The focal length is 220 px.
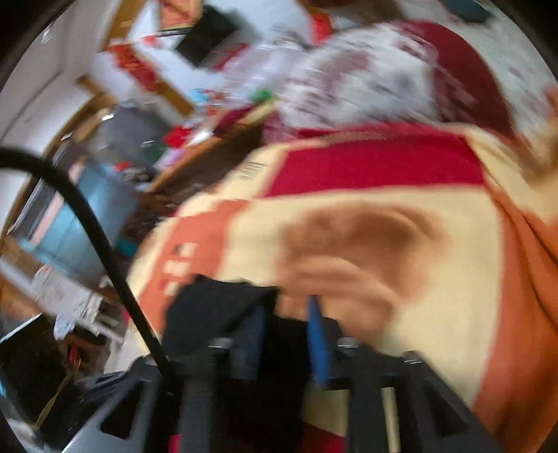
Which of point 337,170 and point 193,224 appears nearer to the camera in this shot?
point 337,170

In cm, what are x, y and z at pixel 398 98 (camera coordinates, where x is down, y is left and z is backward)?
(-23.3, -18.3, -23.9)

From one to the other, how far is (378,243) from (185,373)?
0.560ft

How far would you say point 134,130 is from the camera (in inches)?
81.77

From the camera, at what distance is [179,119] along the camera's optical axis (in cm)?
234.3

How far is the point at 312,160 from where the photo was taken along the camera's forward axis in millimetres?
303

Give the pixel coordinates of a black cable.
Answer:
[87, 223]

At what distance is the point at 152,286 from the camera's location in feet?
1.387

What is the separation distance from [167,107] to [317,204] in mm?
3089

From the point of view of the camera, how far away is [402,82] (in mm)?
219

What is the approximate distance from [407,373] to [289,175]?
0.976ft

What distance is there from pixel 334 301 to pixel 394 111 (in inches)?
11.92

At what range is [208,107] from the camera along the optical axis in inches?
57.24

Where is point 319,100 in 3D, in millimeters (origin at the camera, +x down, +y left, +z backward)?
(-272, -72, -325)

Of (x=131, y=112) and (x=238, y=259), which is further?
(x=131, y=112)

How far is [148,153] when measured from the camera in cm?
136.8

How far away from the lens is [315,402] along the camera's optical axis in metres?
0.138

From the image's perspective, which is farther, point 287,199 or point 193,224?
point 193,224
